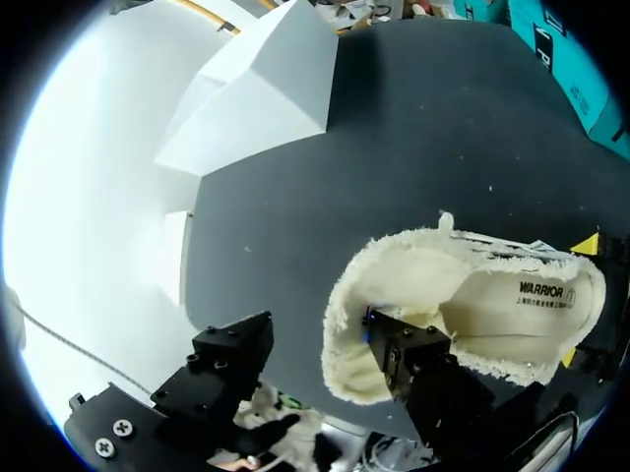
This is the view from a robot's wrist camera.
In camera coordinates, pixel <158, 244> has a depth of 101.8 centimetres.
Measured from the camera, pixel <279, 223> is 28.1 centimetres away.
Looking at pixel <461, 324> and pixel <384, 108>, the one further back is pixel <384, 108>.
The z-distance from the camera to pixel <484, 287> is 13.5 centimetres.
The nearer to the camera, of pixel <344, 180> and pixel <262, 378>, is pixel <344, 180>.
